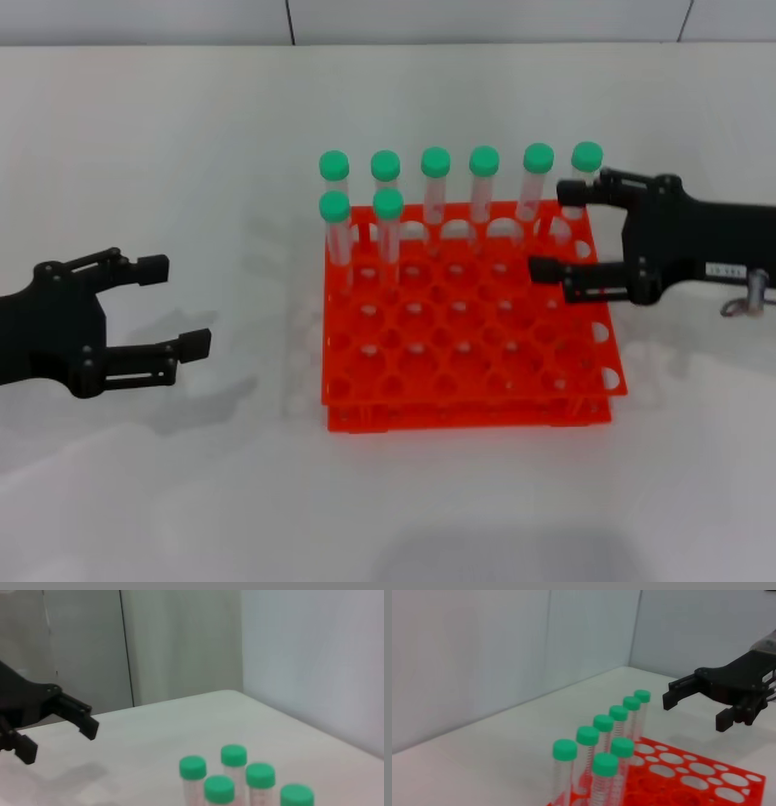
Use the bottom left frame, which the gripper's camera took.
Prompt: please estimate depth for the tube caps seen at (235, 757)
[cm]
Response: Its depth is about 31.7 centimetres.

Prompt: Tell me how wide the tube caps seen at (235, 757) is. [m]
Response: Something like 0.019 metres.

